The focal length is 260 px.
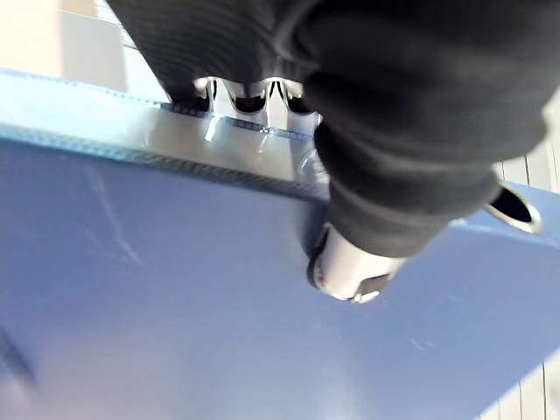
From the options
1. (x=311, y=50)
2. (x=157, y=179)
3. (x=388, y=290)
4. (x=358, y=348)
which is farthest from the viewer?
(x=358, y=348)

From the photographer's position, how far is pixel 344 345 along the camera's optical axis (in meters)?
0.175

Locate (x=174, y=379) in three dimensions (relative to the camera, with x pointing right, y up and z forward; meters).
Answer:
(-0.083, -0.118, 0.193)

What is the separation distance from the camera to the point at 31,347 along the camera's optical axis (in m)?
0.175

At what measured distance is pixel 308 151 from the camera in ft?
0.428

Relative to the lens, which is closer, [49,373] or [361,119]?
[361,119]

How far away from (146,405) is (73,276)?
8.8 cm

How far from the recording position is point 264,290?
14.8 centimetres

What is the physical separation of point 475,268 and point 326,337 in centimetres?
9.4

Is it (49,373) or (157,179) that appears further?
(49,373)

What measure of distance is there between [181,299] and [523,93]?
0.165 meters

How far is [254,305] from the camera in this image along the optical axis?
0.153 meters

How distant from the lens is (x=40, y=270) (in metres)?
0.143

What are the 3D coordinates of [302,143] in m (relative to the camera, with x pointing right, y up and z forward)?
(0.007, 0.036, 0.130)

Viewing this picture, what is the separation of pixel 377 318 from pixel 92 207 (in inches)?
6.41

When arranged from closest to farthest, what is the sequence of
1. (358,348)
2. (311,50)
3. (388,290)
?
(311,50), (388,290), (358,348)

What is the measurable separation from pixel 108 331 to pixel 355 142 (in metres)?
0.184

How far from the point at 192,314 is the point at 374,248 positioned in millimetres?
119

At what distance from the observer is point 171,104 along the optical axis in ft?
0.374

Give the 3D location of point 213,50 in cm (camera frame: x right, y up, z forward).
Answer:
(-2.3, 5.2, 8.3)

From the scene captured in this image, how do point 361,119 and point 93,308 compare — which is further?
point 93,308

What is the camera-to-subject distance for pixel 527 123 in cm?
5.1

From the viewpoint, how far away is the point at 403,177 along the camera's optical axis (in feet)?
0.232
